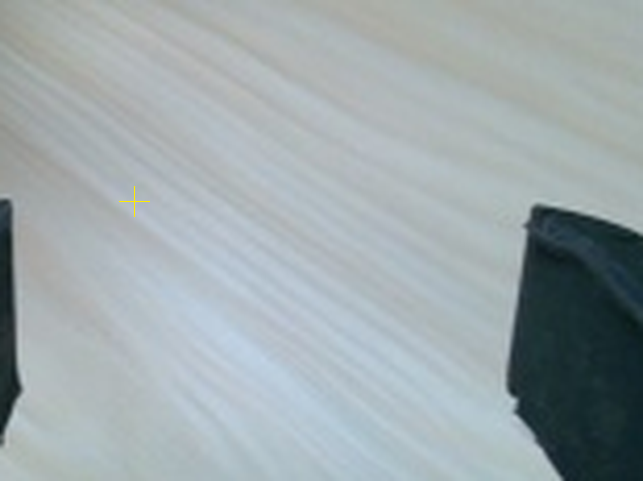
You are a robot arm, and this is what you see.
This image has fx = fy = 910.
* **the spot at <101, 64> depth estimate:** 29 cm
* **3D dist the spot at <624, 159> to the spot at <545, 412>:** 19 cm
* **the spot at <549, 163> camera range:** 27 cm
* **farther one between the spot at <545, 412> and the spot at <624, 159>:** The spot at <624, 159>
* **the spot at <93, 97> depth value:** 28 cm
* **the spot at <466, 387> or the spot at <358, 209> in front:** The spot at <466, 387>
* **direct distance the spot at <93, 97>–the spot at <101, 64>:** 2 cm
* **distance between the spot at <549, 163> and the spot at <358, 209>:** 6 cm
